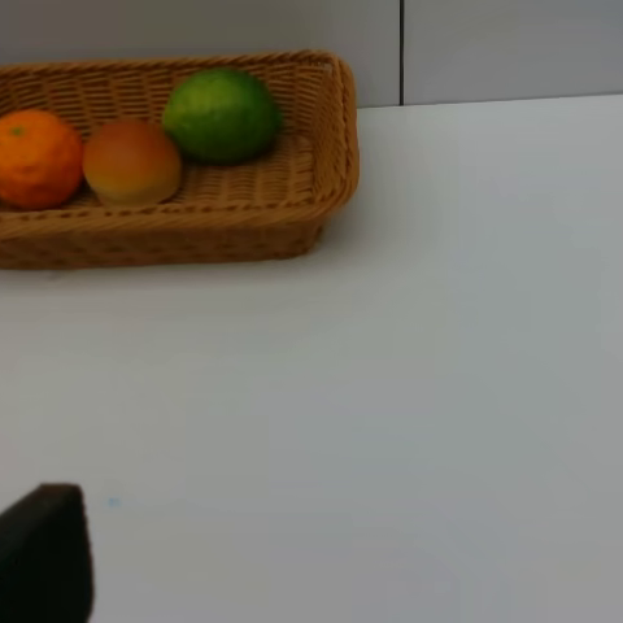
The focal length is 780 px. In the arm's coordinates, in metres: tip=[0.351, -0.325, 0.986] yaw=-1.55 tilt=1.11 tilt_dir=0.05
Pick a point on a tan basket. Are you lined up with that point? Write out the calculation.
Tan basket: at (143, 236)
Where the gripper would land if lowered straight down: below the picture
Gap right in the picture ≈ -0.149 m
Gap up in the picture ≈ 0.314 m
Picture right, in the arm's axes = (cos(yaw), sin(yaw)) = (cos(-1.55), sin(-1.55)) = (0.021, -1.000)
Picture up, in the arm's axes = (-sin(yaw), cos(yaw)) = (1.000, 0.021)
Move = gap right × picture right + gap up × picture up = -0.149 × (0.021, -1.000) + 0.314 × (1.000, 0.021) = (0.311, 0.156) m
New position = tip + move = (0.351, -0.325) + (0.311, 0.156) = (0.662, -0.169) m
Length of the move = √(0.311² + 0.156²) = 0.348 m
Lined up (within 0.02 m)? 0.348 ≥ 0.02, so no
